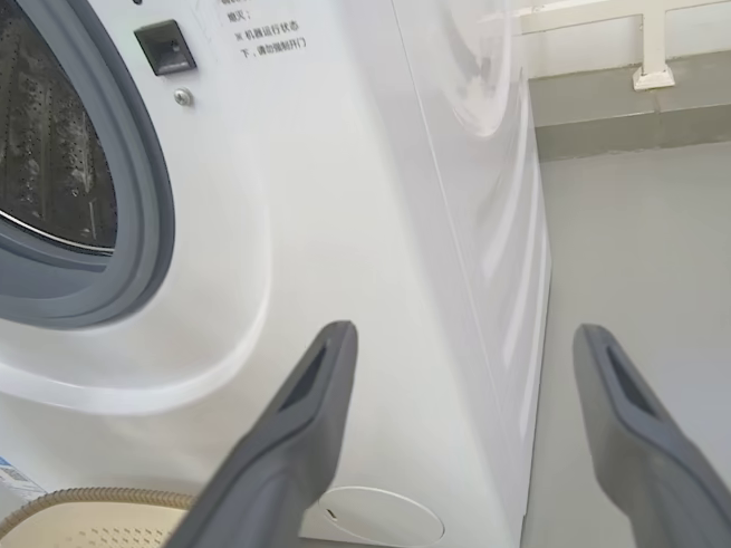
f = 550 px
proximity winner the surface at (292, 292) vs the surface at (507, 202) - The surface at (292, 292)
proximity winner the surface at (551, 348) vs the surface at (392, 75) - The surface at (392, 75)
range the surface at (551, 348) to the surface at (221, 315) - 16.3 in
camera-nearest of the surface at (211, 191) and the surface at (221, 315) - The surface at (211, 191)
line length the surface at (412, 382) to the surface at (392, 75) - 7.0 in
camera-to-surface at (412, 382) distance - 12.9 in
dist the surface at (211, 191) to the surface at (507, 202) - 9.7 in
